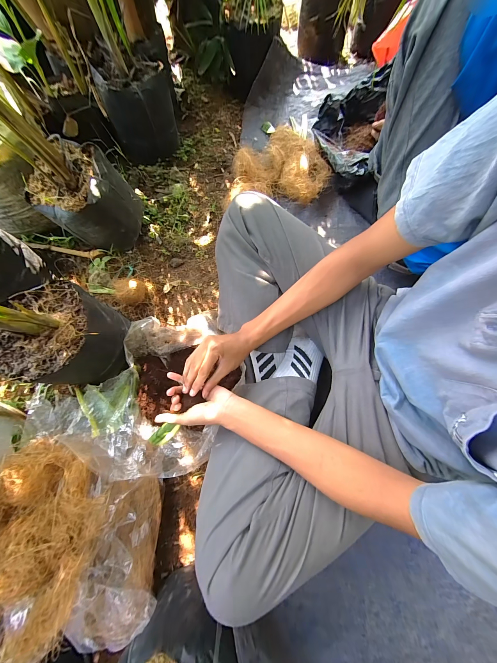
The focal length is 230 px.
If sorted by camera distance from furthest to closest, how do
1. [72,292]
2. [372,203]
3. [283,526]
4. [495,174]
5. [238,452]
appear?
[372,203]
[72,292]
[238,452]
[283,526]
[495,174]

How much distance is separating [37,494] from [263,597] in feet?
1.185

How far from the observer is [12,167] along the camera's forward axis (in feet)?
1.709

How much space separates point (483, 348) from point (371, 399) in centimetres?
19.4

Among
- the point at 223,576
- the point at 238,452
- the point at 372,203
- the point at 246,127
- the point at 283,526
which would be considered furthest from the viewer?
the point at 246,127

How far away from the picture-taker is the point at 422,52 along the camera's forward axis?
0.367 meters

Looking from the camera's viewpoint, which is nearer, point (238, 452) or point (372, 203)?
point (238, 452)

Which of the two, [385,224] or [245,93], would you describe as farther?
[245,93]

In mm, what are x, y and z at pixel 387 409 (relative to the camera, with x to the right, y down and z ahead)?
(235, 131, 392)

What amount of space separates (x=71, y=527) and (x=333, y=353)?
51.7cm

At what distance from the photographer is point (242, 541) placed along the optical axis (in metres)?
0.314

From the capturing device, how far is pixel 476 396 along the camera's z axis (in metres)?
0.269

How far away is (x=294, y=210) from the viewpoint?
701 mm

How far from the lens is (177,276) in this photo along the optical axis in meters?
0.685

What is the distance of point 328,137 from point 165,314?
0.774 meters

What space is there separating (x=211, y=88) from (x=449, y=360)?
46.18 inches

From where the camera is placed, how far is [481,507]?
20.8 cm

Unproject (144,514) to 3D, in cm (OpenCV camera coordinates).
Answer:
(-20.2, 35.5, 45.0)

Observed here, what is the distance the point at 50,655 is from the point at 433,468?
602 millimetres

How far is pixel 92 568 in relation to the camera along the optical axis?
38.2 centimetres

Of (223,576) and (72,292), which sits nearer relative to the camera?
(223,576)

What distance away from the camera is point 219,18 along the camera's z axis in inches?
30.83

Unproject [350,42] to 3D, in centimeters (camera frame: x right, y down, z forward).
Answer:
(42.0, -119.5, 95.9)
